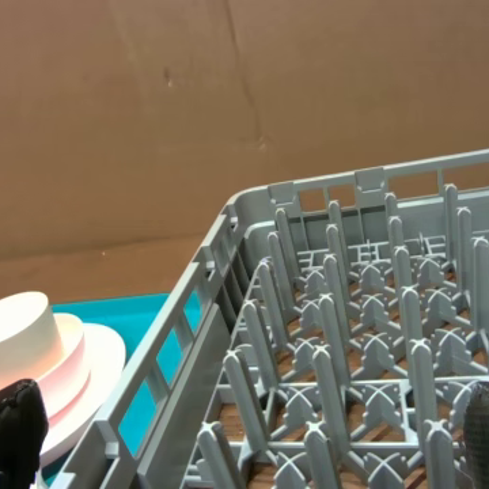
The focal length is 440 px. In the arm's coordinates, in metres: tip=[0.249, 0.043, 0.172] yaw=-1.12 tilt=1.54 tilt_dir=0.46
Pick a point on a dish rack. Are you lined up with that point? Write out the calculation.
Dish rack: pixel (387, 298)
Where the gripper would land if it went straight down: below the image
Gap right in the image ≈ 0.084 m
Gap up in the image ≈ 0.274 m
Image right, in the arm's axes = (cos(yaw), sin(yaw)) = (cos(-1.12), sin(-1.12)) = (0.436, -0.900)
Image up, in the arm's axes = (-sin(yaw), cos(yaw)) = (0.900, 0.436)
Move = gap right × image right + gap up × image up = 0.084 × (0.436, -0.900) + 0.274 × (0.900, 0.436) = (0.283, 0.044) m
Target = tip + move = (0.249, 0.043) + (0.283, 0.044) = (0.532, 0.087) m
Distance to move = √(0.283² + 0.044²) = 0.286 m
Lined up (within 0.02 m)? 0.286 ≥ 0.02, so no
